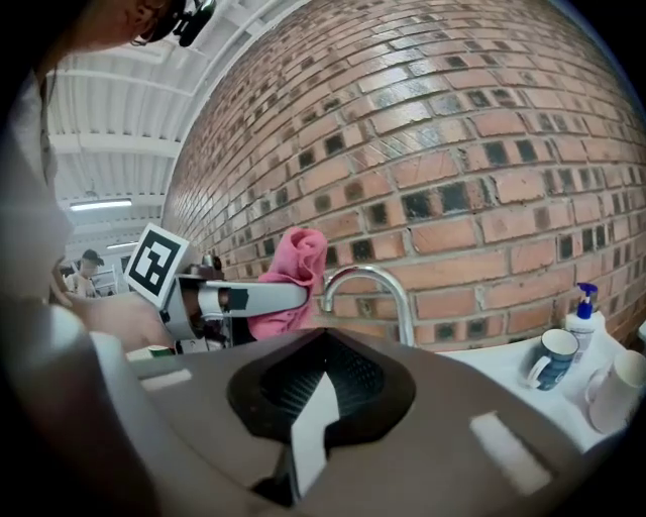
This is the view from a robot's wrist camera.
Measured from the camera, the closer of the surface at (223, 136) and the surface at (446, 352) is the surface at (446, 352).
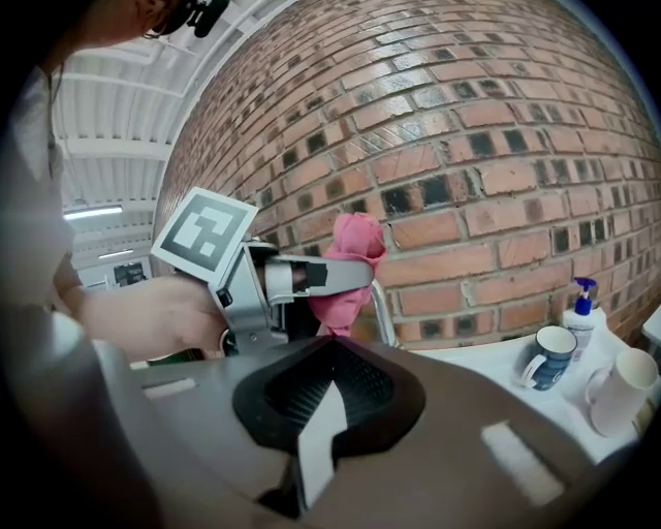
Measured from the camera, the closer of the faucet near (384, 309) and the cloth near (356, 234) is the cloth.
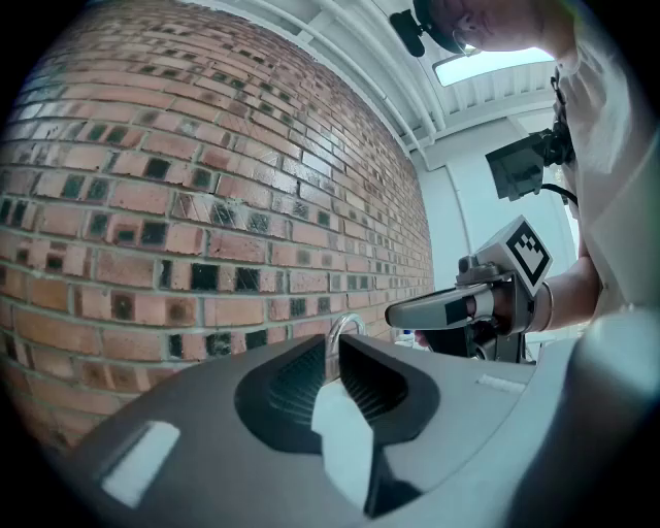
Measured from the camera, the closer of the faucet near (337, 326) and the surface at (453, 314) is the surface at (453, 314).
